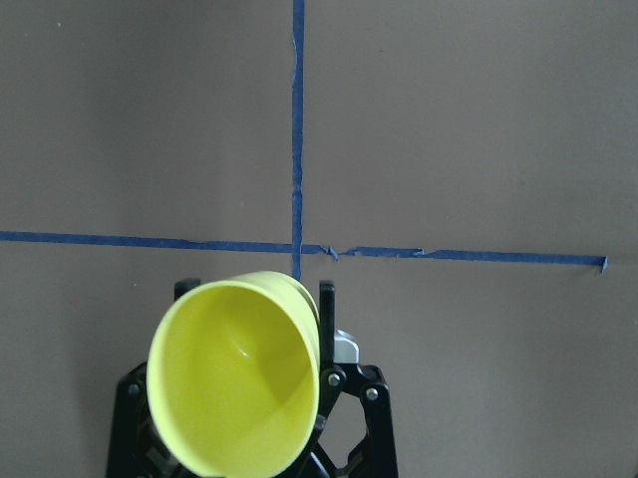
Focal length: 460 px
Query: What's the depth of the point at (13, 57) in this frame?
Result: Around 41.8 centimetres.
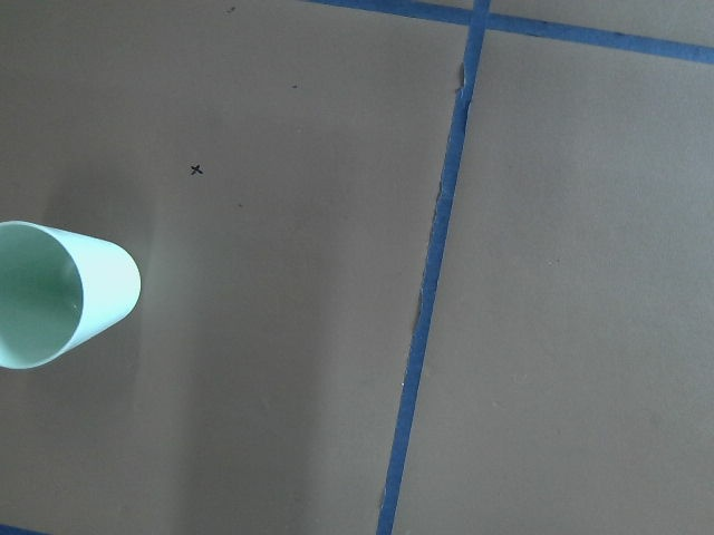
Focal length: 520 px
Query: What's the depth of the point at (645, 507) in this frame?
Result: Around 33.7 centimetres.
